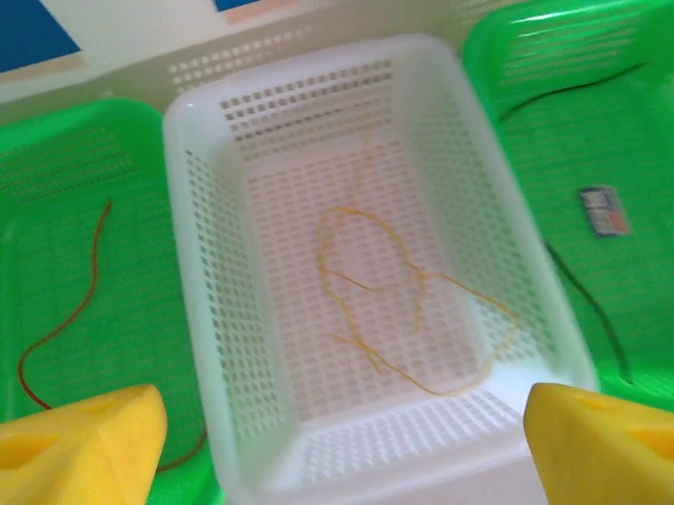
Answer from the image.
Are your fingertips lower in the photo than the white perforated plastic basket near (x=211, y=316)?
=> yes
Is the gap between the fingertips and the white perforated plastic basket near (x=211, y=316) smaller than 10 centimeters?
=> no
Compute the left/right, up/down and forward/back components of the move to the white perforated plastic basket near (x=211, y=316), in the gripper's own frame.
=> 9.9 centimeters to the left, 10.7 centimeters down and 19.1 centimeters forward
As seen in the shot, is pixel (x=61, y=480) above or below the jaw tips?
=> below
